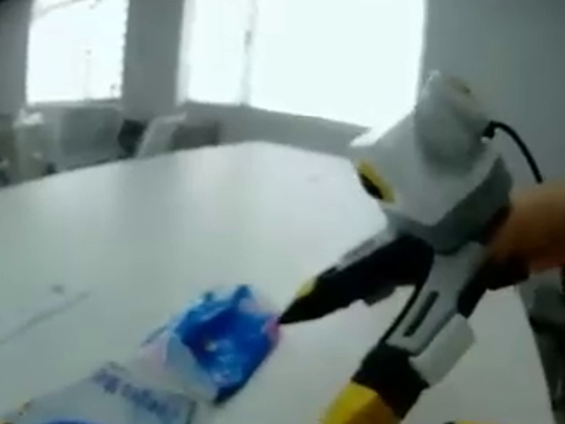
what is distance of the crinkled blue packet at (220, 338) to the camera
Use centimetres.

about 33.1 cm

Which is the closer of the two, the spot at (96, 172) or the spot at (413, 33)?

the spot at (96, 172)

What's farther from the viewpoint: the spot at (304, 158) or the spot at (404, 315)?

the spot at (304, 158)

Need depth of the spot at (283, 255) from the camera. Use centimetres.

about 58.6 cm

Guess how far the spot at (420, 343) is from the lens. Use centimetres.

about 15.2 cm

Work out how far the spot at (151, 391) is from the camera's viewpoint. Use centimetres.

about 24.2 cm

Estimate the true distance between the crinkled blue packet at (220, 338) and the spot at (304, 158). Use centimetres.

about 137.6 cm

